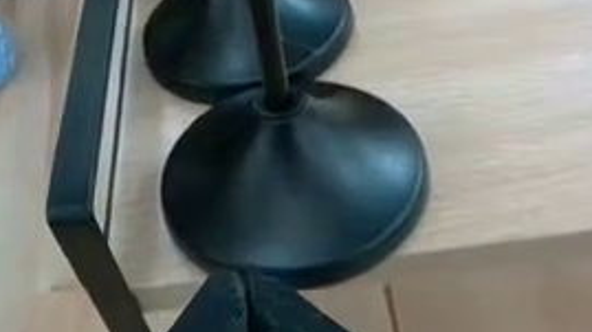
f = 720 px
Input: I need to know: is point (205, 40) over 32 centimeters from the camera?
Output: no
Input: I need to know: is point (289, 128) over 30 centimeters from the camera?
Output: no
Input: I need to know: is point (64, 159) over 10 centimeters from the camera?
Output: yes
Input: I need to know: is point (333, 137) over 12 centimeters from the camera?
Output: yes
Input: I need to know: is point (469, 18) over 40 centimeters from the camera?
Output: no
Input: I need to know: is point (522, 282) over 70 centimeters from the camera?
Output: no
